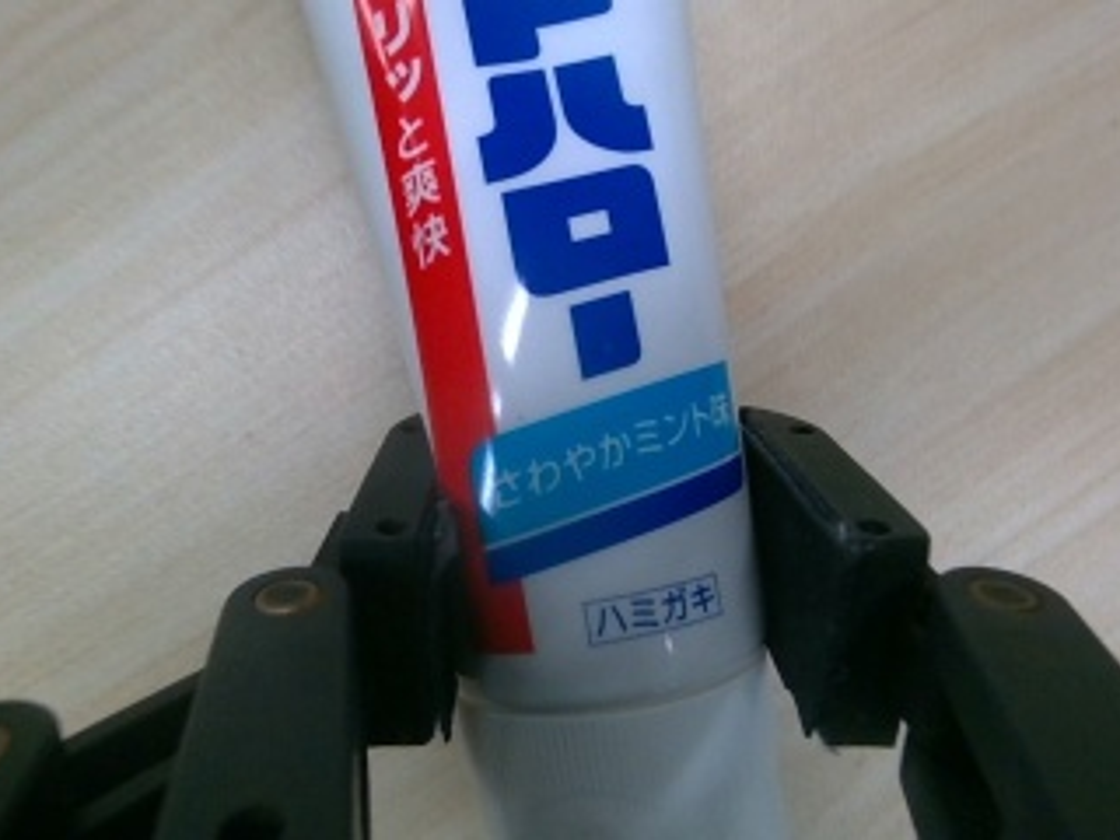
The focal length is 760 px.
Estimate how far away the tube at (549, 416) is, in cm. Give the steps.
Actual size ~ 3.1 cm
Opposite edges: (431, 432), (729, 394)
Apparent size = sqrt((729 - 431)**2 + (432 - 394)**2) = 300 px
Depth = focal length * actual size / apparent size = 760 * 3.1 / 300 = 7.9 cm
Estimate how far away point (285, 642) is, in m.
0.06
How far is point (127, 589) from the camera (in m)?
0.12
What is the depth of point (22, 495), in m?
0.12
